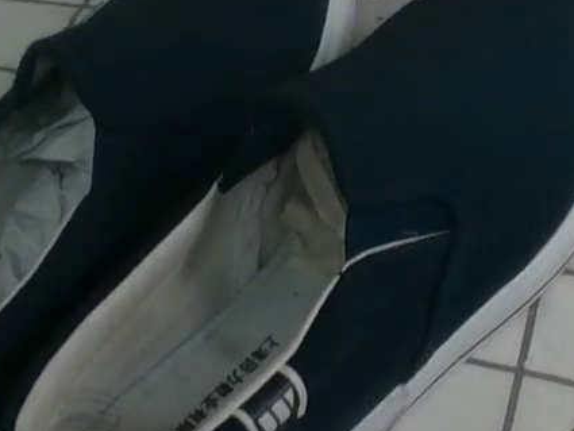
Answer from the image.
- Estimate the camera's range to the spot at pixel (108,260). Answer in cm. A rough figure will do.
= 35
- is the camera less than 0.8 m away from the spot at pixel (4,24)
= yes
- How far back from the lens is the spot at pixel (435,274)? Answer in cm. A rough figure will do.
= 35
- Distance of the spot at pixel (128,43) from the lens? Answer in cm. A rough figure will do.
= 36
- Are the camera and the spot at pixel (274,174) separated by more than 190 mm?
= yes
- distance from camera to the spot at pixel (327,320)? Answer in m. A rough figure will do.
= 0.32
